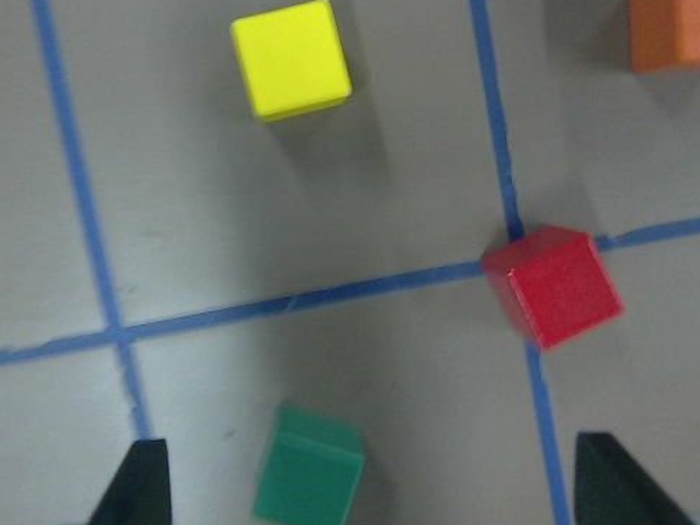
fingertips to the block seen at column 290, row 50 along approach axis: 19 cm
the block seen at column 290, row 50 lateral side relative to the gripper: left
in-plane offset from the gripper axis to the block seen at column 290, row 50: 3 cm to the left, then 12 cm up
